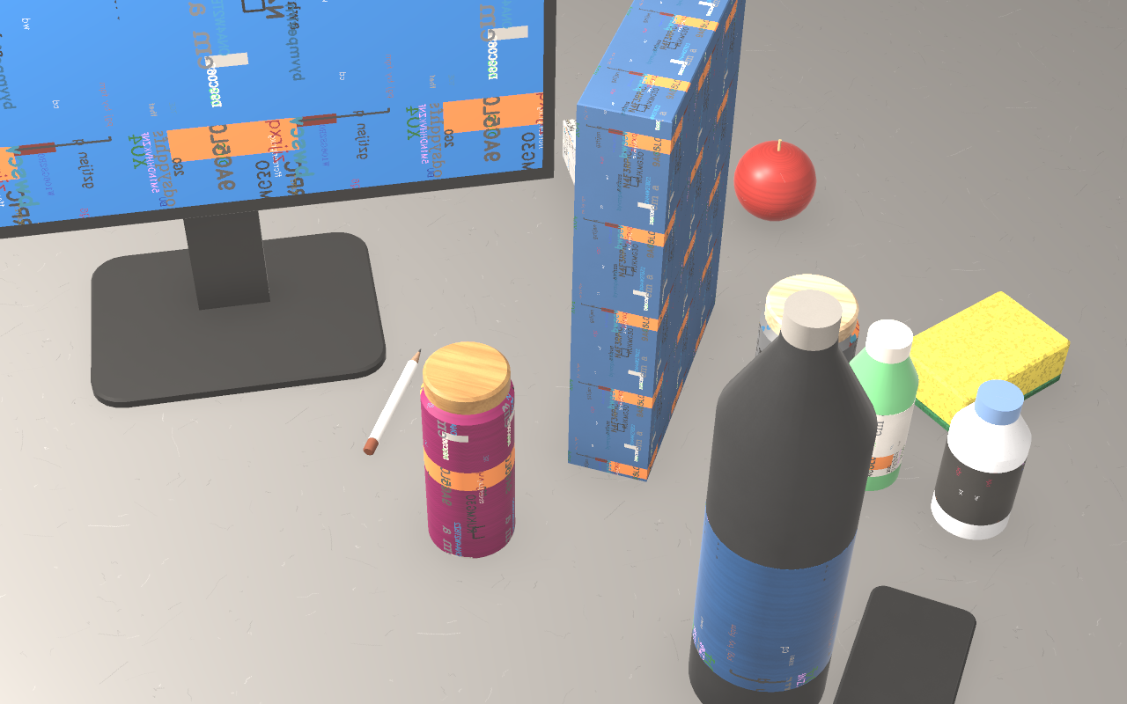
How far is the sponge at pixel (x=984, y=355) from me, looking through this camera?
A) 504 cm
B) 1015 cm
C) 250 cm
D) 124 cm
D
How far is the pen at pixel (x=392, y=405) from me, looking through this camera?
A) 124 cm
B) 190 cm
A
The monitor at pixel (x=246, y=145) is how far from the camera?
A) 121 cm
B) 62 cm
A
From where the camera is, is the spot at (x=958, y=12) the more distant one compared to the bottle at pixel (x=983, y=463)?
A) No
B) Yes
B
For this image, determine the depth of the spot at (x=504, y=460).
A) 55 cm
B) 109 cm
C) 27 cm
B
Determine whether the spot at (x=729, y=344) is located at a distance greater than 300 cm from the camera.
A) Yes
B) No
B
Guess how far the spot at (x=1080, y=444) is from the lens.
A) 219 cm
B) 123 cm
B
